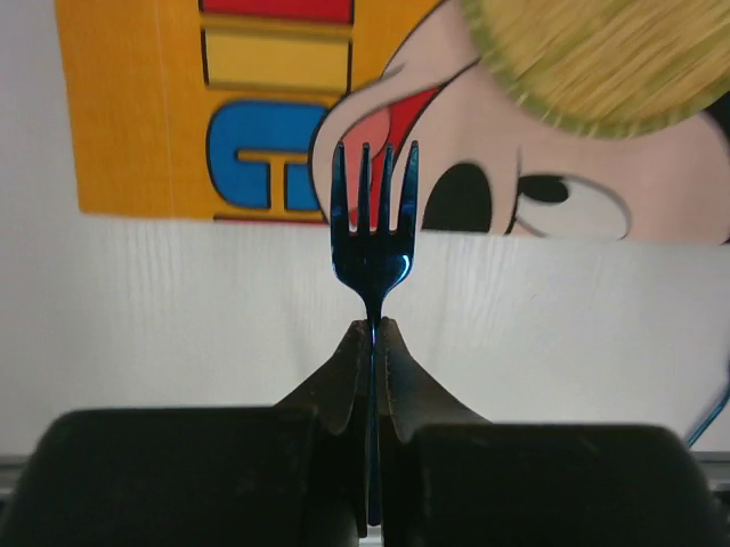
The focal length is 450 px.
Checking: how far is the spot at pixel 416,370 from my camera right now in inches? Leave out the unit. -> 3.9
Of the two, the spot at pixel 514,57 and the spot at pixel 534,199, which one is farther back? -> spot at pixel 534,199
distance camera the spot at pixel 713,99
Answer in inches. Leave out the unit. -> 9.1
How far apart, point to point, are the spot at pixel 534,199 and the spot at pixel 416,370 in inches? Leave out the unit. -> 7.7
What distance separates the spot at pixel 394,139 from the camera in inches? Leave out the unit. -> 9.5
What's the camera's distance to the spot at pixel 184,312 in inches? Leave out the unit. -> 10.6
